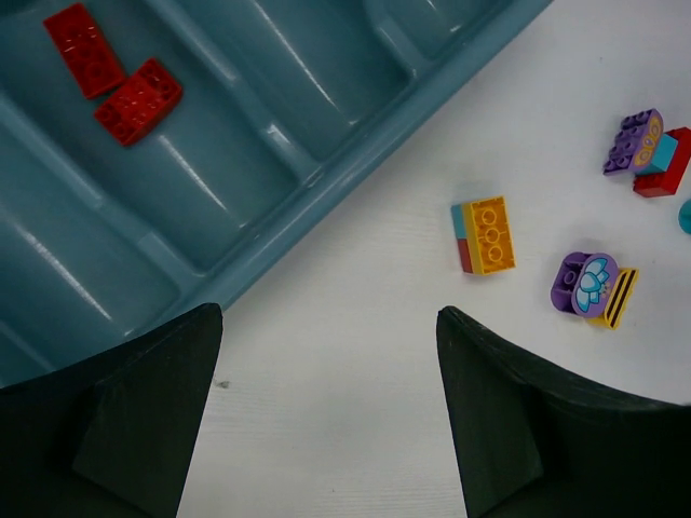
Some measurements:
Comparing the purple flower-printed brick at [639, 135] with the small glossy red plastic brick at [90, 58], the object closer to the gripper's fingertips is the small glossy red plastic brick.
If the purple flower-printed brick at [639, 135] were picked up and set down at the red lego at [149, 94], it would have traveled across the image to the left.
